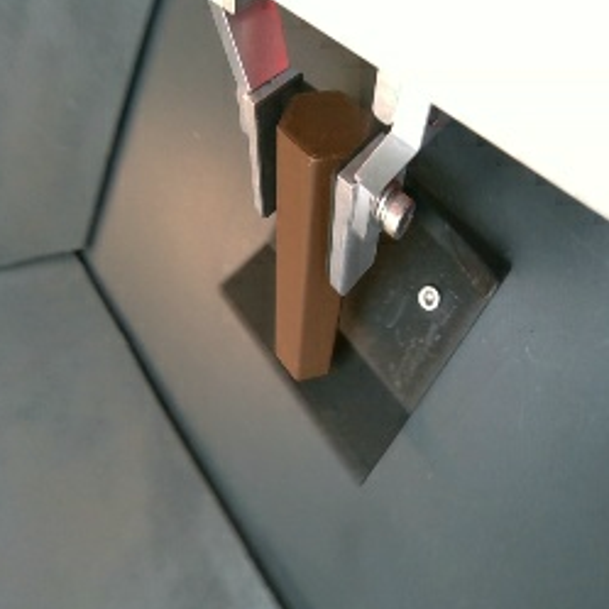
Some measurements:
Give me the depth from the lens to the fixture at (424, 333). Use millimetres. The camera is 204 mm from the fixture at (424, 333).
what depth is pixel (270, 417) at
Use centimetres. Depth: 27.0 cm.
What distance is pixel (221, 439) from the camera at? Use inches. Close to 11.7 in.
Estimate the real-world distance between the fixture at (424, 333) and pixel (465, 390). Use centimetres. I get 3.1 cm.
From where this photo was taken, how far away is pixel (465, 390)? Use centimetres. The depth is 20.2 cm.
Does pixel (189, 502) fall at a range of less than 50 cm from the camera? Yep
